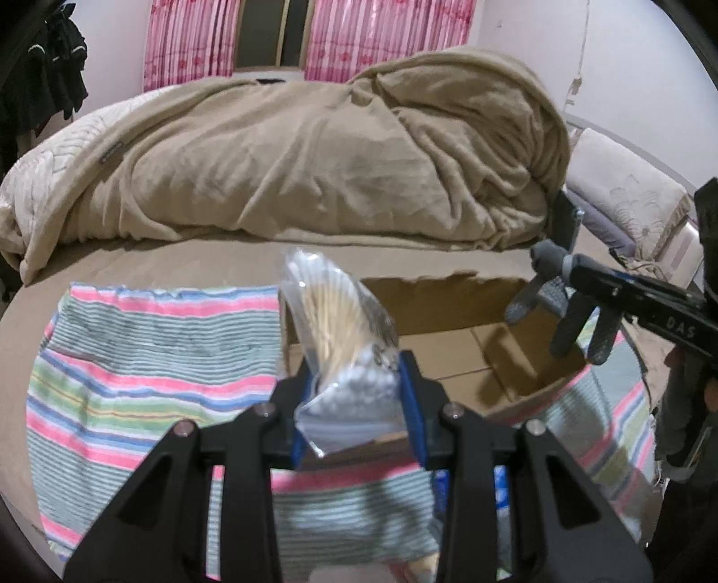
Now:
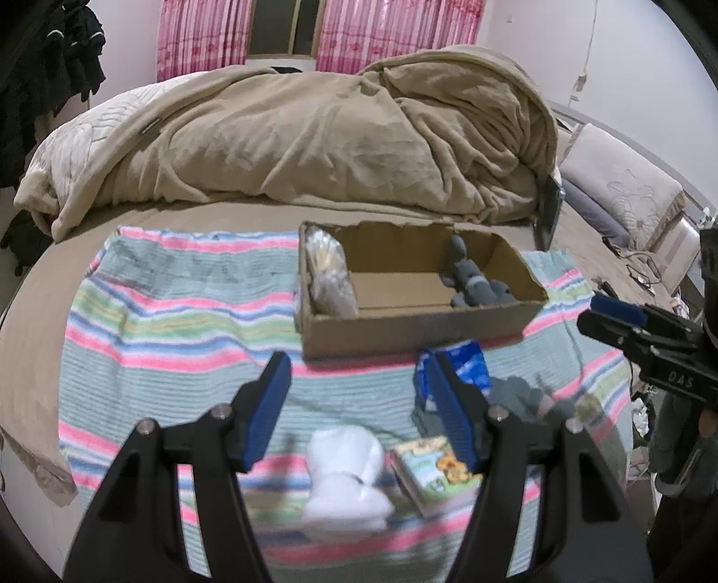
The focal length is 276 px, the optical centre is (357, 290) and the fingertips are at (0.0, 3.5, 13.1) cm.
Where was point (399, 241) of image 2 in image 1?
[410, 299]
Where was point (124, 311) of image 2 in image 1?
[84, 393]
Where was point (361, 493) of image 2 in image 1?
out of view
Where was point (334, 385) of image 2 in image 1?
[333, 502]
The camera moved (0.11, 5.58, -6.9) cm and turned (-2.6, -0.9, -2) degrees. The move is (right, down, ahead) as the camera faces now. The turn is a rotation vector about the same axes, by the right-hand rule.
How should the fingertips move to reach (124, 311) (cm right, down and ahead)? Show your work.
Same point in image 1: (84, 393)
Lens distortion: too large to triangulate
Depth by eye ~ 22.0 cm
Right of the camera ~ -25.3 cm
Down from the camera ~ 2.3 cm
Offset = (right, down, depth) - fingertips = (-25.3, 2.3, 22.0) - (0.0, 3.5, 13.1) = (-25.3, -1.2, 8.9) cm
Is that point where the fingertips would close? no
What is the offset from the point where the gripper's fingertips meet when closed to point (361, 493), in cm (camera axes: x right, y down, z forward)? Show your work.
Same point in image 1: out of view, so can't triangulate
Depth by eye ~ 12.9 cm
Right of the camera ~ 0.2 cm
Down from the camera ~ 11.9 cm
Offset = (right, down, depth) - fingertips = (0.2, 11.9, 12.9) - (0.0, 3.5, 13.1) = (0.2, 8.4, -0.2) cm
Is that point where the fingertips would close? no
